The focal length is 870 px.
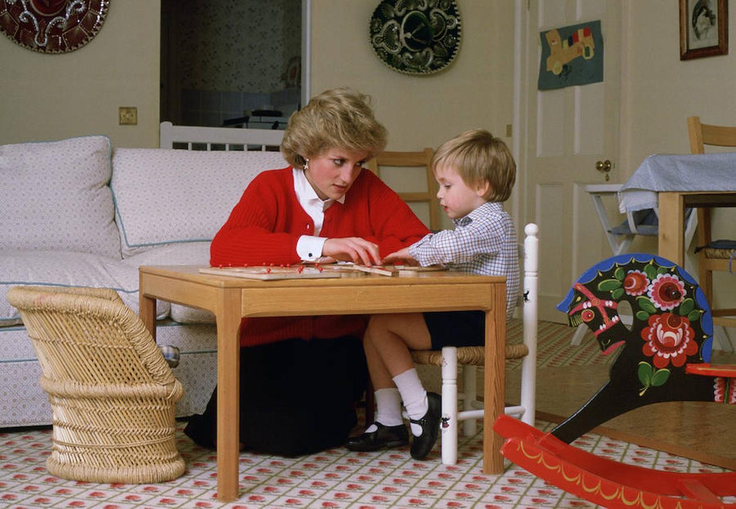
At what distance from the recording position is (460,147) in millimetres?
2160

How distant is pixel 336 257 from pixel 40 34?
327cm

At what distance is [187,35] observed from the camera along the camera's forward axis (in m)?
7.25

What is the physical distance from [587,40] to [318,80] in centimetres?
160

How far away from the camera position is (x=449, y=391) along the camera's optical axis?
2.05m

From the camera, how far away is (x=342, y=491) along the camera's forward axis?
186 cm

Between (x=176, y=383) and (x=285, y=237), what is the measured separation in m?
0.45

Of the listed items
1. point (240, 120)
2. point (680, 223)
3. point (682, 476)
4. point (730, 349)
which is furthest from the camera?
point (240, 120)

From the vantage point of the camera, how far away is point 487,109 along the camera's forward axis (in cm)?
574

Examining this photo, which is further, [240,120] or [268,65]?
[268,65]

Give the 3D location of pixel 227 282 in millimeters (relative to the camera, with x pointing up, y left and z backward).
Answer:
(-54, 274, -1703)

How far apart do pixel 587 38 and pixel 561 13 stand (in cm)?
29

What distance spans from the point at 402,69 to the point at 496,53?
686 millimetres

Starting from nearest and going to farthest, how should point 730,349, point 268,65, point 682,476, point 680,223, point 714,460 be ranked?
point 682,476 < point 714,460 < point 680,223 < point 730,349 < point 268,65

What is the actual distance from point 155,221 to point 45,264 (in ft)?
1.80

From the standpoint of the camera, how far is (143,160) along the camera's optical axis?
10.3 feet

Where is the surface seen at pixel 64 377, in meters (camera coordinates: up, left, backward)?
(-0.27, 0.67, -1.92)

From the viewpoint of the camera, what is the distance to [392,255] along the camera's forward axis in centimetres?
218

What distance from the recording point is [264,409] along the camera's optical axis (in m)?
2.18

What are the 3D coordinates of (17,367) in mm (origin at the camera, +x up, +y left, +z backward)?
(-305, 949, -2365)

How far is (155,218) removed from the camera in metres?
3.01

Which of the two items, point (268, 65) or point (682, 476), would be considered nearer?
point (682, 476)

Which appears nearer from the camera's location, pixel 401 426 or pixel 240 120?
pixel 401 426
